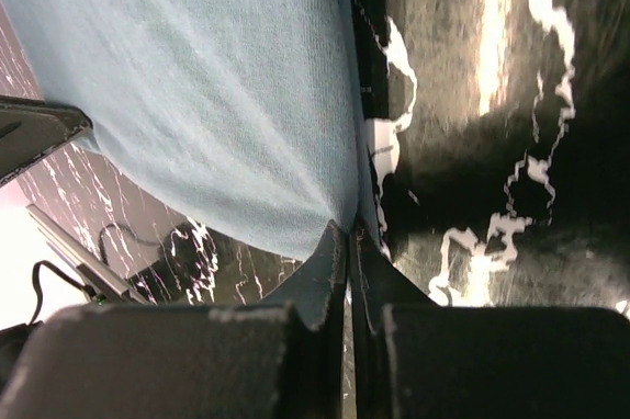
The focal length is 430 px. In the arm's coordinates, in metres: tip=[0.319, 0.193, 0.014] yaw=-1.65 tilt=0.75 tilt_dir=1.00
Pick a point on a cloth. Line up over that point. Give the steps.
Cloth: pixel (195, 51)
Spot straight below the gripper: (359, 223)
Error right in the image ≈ -0.065 m
Error up in the image ≈ 0.053 m
Image right, in the arm's axes = (cos(yaw), sin(yaw)) = (cos(-1.65), sin(-1.65)) = (-0.079, -0.997)
Image up, in the arm's axes = (-sin(yaw), cos(yaw)) = (0.997, -0.079)
Move = error right × image right + error up × image up = -0.065 × (-0.079, -0.997) + 0.053 × (0.997, -0.079) = (0.058, 0.061) m
Goal = tip + move = (0.319, 0.193) + (0.058, 0.061) = (0.377, 0.254) m
Length of the move = √(0.058² + 0.061²) = 0.084 m
Already lined up (within 0.02 m)? 0.084 ≥ 0.02, so no
